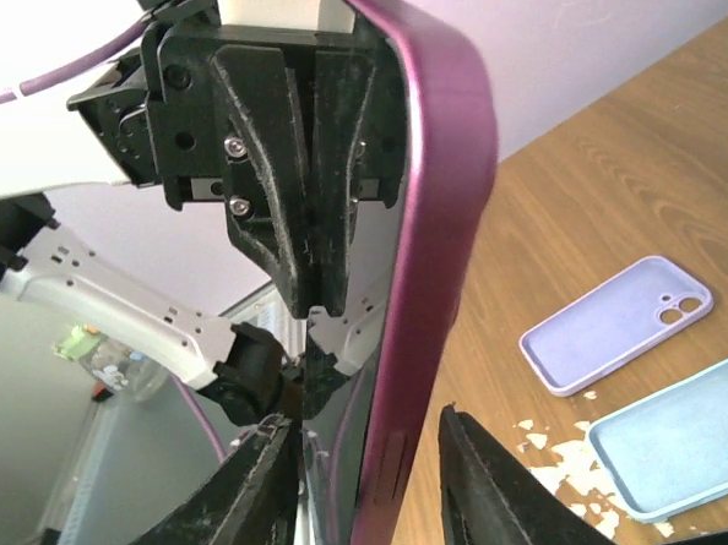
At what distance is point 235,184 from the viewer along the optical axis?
15.3 cm

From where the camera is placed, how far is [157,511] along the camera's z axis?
0.62 metres

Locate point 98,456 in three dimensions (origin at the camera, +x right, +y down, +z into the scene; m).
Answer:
(-0.446, 0.309, 0.799)

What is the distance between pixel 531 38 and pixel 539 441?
52.0 cm

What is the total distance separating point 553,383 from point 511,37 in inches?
18.32

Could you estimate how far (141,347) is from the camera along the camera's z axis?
44.6 cm

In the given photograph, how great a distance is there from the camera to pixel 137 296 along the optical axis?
0.44 m

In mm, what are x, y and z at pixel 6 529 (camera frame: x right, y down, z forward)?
(-868, 625, 1157)

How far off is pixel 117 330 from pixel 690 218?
1.771 feet

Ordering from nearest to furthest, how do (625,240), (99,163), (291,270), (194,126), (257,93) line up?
1. (291,270)
2. (257,93)
3. (194,126)
4. (99,163)
5. (625,240)

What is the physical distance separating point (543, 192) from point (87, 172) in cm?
48.9

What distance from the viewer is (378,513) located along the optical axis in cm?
7.6

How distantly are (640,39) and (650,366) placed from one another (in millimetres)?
506

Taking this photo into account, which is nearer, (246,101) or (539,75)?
(246,101)

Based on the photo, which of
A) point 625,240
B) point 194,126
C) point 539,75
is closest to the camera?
point 194,126

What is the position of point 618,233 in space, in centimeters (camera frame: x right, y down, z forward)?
(25.8, -4.0, 48.2)

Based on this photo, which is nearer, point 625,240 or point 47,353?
point 625,240

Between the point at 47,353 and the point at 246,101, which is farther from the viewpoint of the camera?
the point at 47,353

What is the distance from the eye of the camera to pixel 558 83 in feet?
2.22

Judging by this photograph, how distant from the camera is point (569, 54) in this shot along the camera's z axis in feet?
2.15

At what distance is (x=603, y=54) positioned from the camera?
660mm

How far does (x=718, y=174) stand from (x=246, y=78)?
0.50m

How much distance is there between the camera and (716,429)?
0.33 metres
